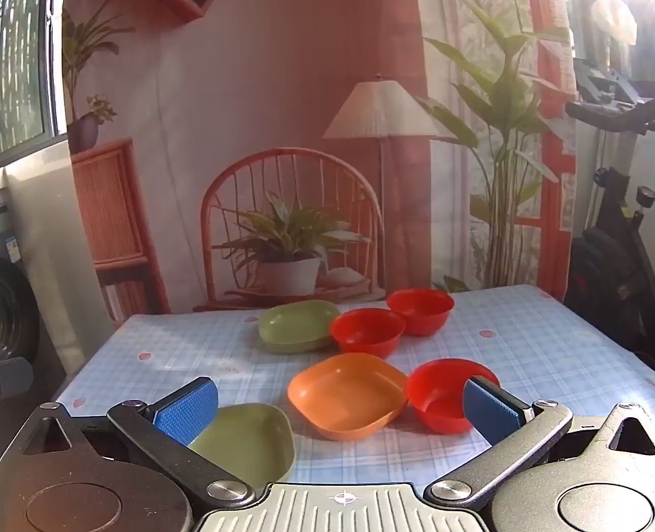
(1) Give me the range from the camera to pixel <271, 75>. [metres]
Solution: roughly 0.711 metres
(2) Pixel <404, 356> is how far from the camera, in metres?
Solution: roughly 0.577 metres
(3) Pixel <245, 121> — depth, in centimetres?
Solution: roughly 74.6 centimetres
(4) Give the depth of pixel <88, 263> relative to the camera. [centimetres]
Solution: roughly 131.4 centimetres
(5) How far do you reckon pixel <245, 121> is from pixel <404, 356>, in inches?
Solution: roughly 21.8 inches
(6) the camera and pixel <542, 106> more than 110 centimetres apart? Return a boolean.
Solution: false
